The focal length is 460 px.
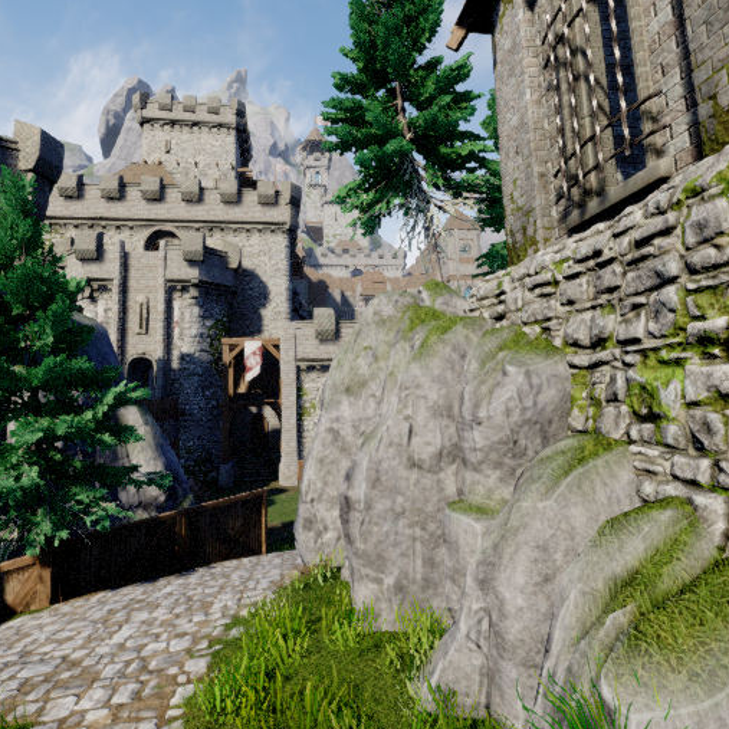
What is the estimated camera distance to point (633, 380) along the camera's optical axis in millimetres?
4692

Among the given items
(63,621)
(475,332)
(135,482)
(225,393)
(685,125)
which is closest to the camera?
(685,125)

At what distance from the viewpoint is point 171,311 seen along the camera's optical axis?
32.4 meters

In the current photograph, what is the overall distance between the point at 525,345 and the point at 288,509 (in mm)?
20626

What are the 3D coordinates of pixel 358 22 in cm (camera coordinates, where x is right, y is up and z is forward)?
(-17, 1032, 1310)

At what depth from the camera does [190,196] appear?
36.2 meters

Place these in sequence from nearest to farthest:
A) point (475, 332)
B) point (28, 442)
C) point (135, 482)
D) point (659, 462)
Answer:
point (659, 462), point (475, 332), point (28, 442), point (135, 482)

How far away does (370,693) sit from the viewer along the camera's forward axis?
16.4 feet

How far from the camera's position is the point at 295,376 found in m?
31.1

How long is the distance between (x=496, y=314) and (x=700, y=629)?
17.8ft

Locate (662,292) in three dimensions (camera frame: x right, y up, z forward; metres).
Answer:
(2.87, 0.71, 4.40)

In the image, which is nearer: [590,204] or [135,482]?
[590,204]

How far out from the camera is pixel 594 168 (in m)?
5.76

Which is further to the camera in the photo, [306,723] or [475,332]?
[475,332]

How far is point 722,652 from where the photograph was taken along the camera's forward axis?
293cm

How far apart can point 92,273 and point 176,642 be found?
3108 cm

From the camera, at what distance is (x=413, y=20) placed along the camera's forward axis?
1353 centimetres

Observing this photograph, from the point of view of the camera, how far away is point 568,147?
6535mm

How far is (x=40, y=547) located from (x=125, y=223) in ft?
106

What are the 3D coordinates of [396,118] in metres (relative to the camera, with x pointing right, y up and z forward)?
(0.97, 7.49, 13.44)

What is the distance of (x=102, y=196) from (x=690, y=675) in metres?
42.1

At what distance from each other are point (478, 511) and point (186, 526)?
9949 millimetres

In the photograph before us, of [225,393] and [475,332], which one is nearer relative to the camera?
[475,332]
